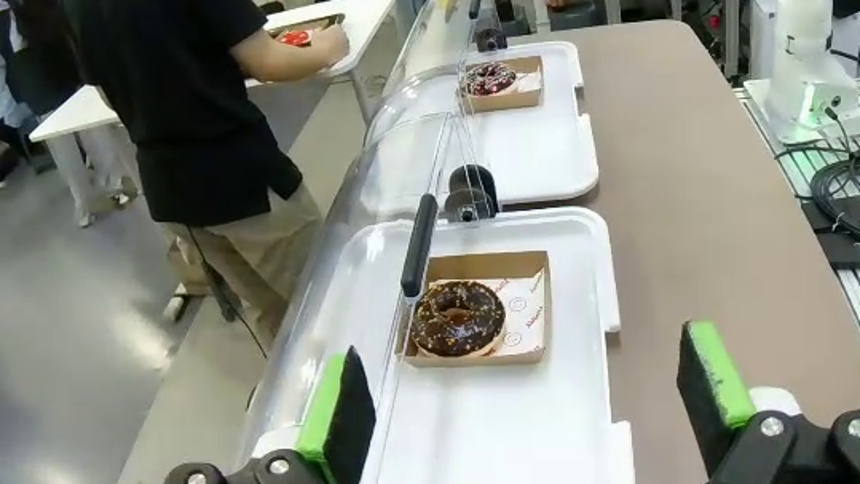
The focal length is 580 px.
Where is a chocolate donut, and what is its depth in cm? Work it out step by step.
Pixel: (458, 317)
Edges: (414, 318), (504, 318)
Size in the image = 504 - 414 = 90 px
Physical size ≈ 9.0 cm
Distance = focal length × physical size / size in the image = 580 × 9.0 / 90 = 58.0 cm
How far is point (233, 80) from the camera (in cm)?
91.7
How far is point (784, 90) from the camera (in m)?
1.102
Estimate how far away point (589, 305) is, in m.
0.569
